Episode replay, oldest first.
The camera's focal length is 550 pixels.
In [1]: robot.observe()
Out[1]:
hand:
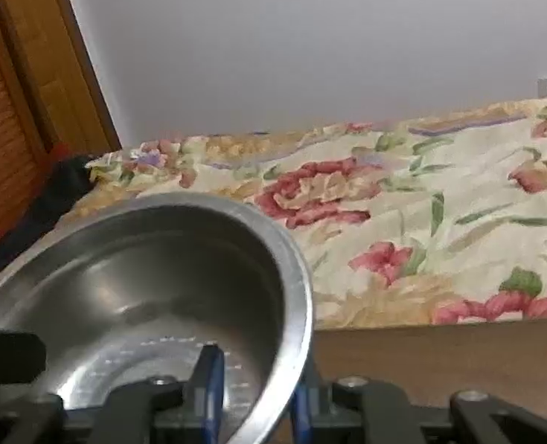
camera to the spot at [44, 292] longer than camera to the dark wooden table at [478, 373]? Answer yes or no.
no
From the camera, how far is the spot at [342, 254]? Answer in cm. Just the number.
87.8
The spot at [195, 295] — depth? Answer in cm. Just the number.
19.3
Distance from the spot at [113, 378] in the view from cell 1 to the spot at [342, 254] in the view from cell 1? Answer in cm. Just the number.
70.8
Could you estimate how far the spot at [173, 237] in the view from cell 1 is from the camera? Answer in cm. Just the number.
19.1
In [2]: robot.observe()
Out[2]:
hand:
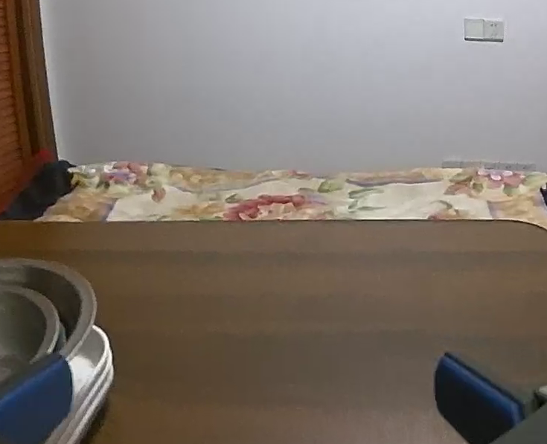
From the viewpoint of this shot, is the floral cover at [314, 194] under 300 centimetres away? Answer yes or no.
yes
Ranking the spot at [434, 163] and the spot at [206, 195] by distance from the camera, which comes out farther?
spot at [434, 163]
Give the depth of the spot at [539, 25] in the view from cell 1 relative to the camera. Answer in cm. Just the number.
169.4
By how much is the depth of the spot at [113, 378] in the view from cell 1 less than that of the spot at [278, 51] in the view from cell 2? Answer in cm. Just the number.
205.5
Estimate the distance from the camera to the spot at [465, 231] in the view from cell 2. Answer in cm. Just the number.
53.4
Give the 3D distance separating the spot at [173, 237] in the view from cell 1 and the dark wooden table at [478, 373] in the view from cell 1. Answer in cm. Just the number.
15.1
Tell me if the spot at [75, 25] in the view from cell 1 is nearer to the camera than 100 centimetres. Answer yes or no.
no
